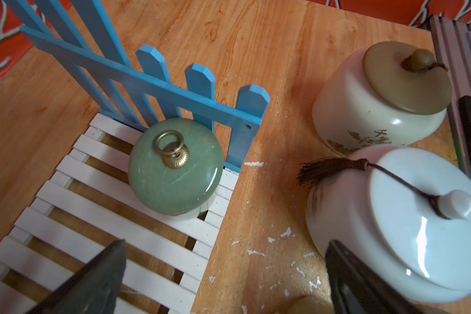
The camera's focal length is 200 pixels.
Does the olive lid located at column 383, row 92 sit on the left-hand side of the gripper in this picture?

No

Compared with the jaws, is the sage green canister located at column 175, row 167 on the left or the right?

Left

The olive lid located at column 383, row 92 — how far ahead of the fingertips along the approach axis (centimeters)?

15.1 cm

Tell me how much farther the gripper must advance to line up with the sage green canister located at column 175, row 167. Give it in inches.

2.8 in

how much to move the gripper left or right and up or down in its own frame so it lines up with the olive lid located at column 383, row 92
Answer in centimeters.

Right by 17.2 cm, up by 2.9 cm

